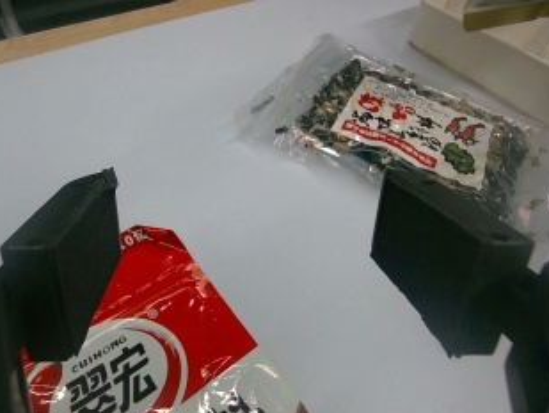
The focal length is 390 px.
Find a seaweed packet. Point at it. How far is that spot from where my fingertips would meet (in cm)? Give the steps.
Where the fingertips would meet: pixel (258, 235), depth ≈ 11.2 cm
Seaweed packet: pixel (347, 111), depth ≈ 32.9 cm
Forward = object depth - fingertip depth = 32.9 - 11.2 = 21.7 cm
Right of the fingertips ≈ 9.7 cm
Down from the fingertips ≈ -9.4 cm
Distance = sqrt(forward^2 + right^2 + down^2) = sqrt(21.7^2 + 9.7^2 + (-9.4)^2) = 25.6 cm
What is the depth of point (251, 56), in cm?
39.7
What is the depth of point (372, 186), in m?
0.298
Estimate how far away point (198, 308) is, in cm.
22.1
